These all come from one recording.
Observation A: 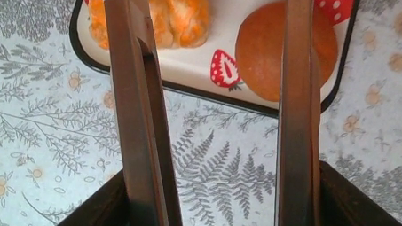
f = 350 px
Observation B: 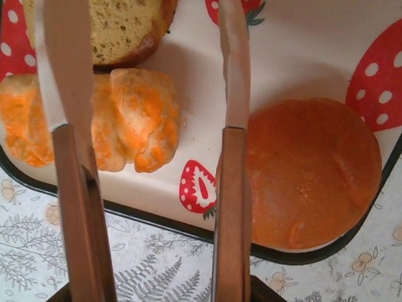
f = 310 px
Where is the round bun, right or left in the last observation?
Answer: right
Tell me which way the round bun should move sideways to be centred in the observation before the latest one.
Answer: left
